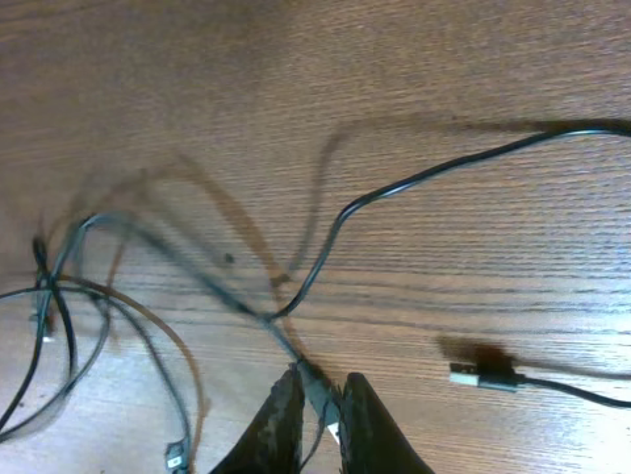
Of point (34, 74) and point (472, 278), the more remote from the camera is point (34, 74).
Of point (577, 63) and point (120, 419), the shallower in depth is point (577, 63).
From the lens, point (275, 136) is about 19.3 centimeters away.
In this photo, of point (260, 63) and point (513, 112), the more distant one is point (260, 63).
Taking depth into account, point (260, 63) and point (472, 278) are 13.0 centimeters apart.
